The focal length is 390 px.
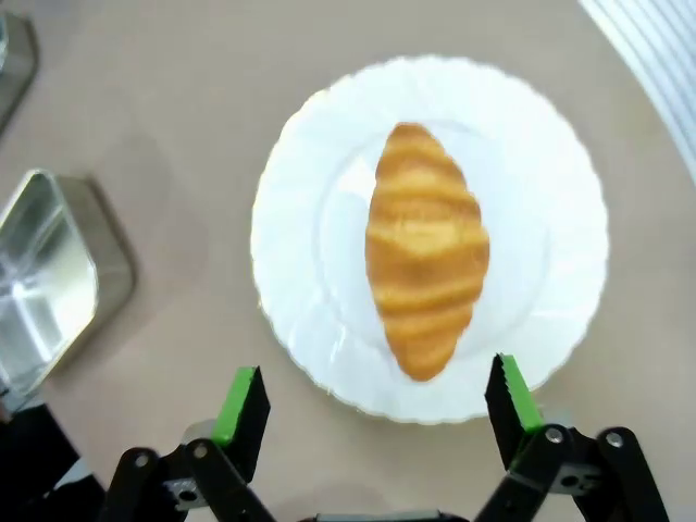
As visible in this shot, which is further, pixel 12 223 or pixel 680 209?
pixel 12 223

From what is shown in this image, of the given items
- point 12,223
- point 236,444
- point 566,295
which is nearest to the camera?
point 236,444

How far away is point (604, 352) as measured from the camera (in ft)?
0.751

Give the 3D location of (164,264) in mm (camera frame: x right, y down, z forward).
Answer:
(-136, -2, 272)

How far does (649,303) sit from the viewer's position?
22.1 centimetres

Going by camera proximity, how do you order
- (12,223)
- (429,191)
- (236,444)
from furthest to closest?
(12,223)
(429,191)
(236,444)

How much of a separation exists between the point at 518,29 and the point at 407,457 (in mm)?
307

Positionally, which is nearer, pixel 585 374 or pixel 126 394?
pixel 585 374

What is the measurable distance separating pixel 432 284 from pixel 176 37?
265mm

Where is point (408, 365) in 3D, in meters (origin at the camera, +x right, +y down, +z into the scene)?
(0.035, 0.057, 0.220)

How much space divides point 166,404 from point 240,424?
8.66 inches

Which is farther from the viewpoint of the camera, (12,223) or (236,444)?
(12,223)

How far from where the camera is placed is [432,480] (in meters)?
0.255

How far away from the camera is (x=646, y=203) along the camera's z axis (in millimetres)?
215

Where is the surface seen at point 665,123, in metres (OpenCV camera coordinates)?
(0.229, -0.104, 0.205)

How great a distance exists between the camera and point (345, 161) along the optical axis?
23.4cm

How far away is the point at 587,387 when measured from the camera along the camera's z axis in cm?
23.3

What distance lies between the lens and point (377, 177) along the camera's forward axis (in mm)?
215

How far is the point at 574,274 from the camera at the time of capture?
216mm

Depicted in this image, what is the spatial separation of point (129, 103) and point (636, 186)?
1.256 ft

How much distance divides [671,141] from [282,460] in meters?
0.376

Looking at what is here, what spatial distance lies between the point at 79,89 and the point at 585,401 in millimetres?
484

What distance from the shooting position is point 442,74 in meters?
0.215
